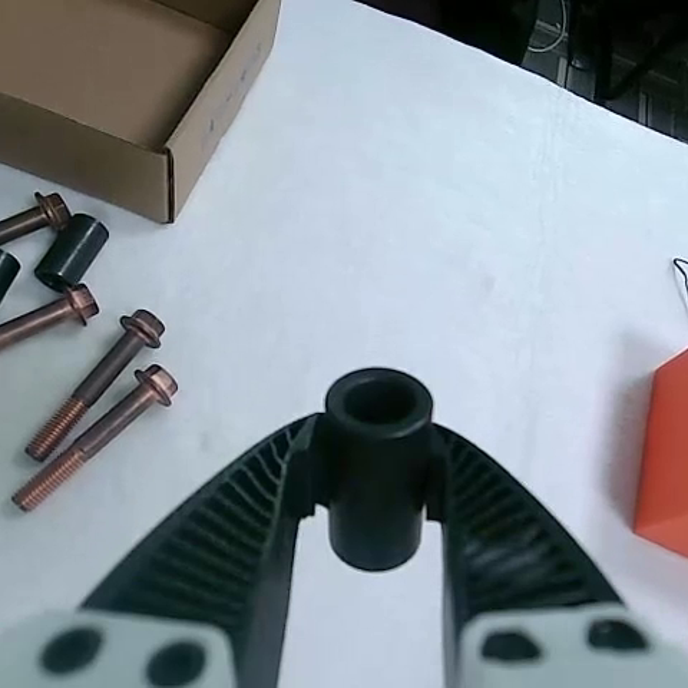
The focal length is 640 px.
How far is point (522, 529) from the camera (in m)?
0.10
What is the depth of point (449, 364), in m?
0.33
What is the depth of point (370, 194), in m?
0.37
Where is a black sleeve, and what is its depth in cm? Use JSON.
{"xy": [380, 489], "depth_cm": 12.5}
